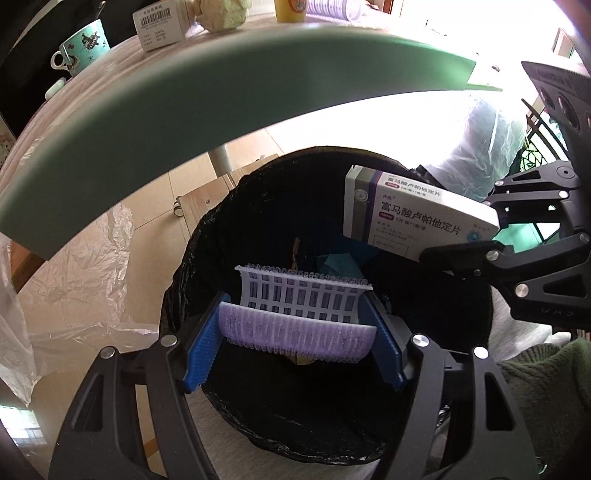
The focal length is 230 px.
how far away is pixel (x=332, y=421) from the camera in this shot I'd say 13.9 centimeters.
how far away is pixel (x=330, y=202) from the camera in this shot I'd say 21.8 centimeters.
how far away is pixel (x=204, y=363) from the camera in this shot I'd say 7.6 centimeters.
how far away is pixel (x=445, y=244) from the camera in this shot I'd say 11.1 centimeters.
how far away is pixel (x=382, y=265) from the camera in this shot I'd say 27.1 centimeters.
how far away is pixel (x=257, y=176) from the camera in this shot I'd say 16.7 centimeters.
